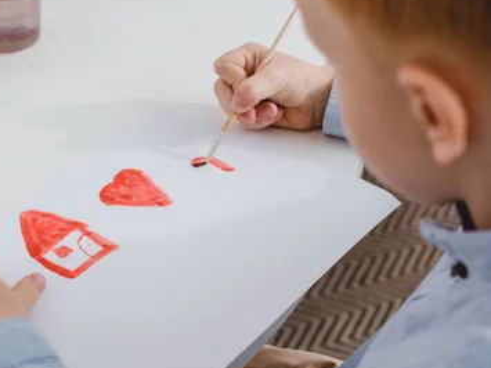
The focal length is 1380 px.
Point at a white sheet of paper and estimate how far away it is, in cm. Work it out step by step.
Pixel: (180, 267)
Edges: (43, 329), (375, 188)
Apparent size = sqrt((375 - 43)^2 + (329 - 188)^2) = 361 px
Real size: about 25.5 cm
Depth = focal length * real size / apparent size = 1380 * 25.5 / 361 = 97.5 cm
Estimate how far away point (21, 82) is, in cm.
115.3
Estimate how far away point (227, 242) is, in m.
0.996
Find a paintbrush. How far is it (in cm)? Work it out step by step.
Pixel: (256, 71)
Edges: (197, 166), (298, 7)
Apparent size = sqrt((298 - 197)^2 + (166 - 7)^2) = 188 px
Real size: about 15.1 cm
Depth = focal length * real size / apparent size = 1380 * 15.1 / 188 = 110.8 cm
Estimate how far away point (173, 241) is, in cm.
99.6
